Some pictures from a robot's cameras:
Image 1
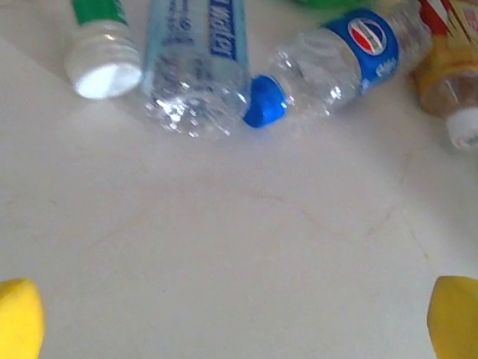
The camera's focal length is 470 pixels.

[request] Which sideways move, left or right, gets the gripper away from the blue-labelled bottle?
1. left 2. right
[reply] 2.
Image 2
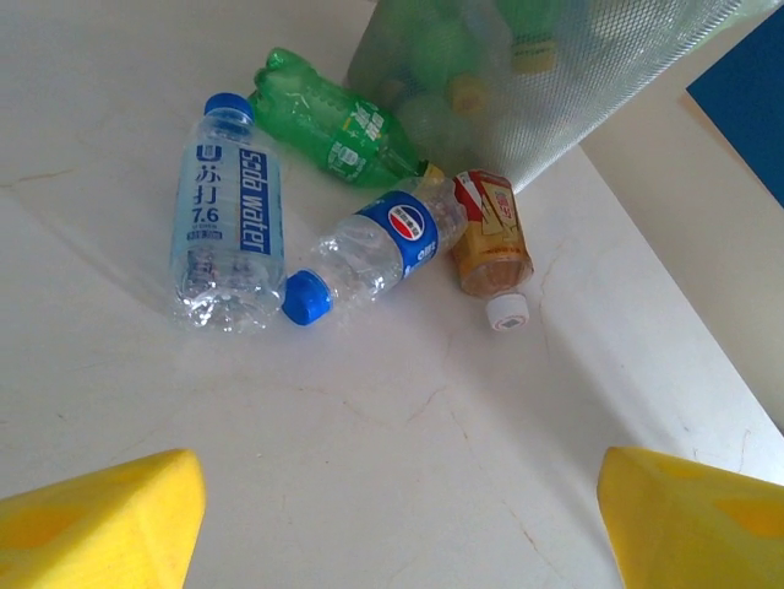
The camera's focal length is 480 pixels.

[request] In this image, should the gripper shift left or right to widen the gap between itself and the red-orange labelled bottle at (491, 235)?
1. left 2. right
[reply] 1.
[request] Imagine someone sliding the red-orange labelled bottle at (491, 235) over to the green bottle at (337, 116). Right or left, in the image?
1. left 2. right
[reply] 1.
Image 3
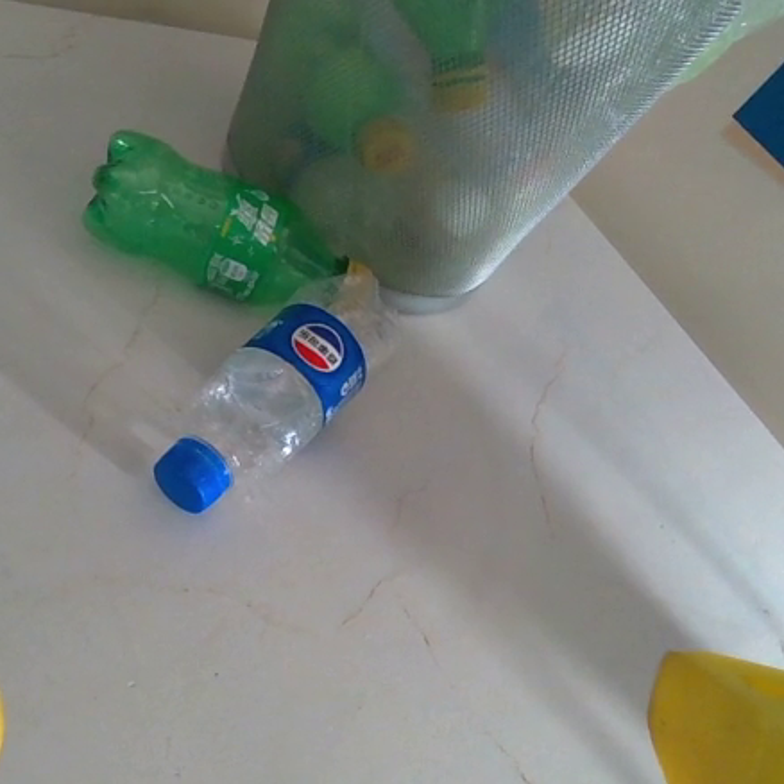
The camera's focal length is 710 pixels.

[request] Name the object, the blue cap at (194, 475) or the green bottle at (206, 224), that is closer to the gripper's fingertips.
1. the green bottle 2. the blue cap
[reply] 2.
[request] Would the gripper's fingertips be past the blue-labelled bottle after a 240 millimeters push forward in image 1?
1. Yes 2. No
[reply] 1.
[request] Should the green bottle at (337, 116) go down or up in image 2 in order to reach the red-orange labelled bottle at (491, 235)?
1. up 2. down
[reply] 2.
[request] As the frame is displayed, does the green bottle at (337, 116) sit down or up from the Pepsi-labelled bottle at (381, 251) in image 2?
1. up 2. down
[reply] 1.
